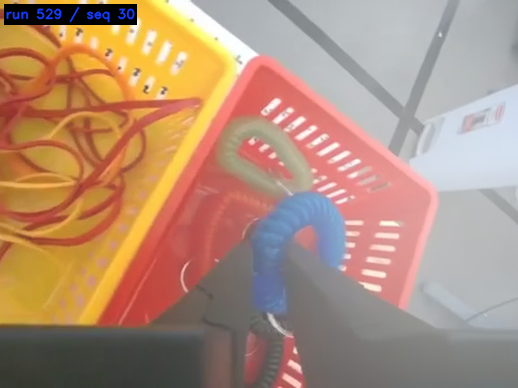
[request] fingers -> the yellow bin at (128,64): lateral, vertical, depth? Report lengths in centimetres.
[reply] Left by 6.0 centimetres / up by 5.6 centimetres / forward by 6.9 centimetres
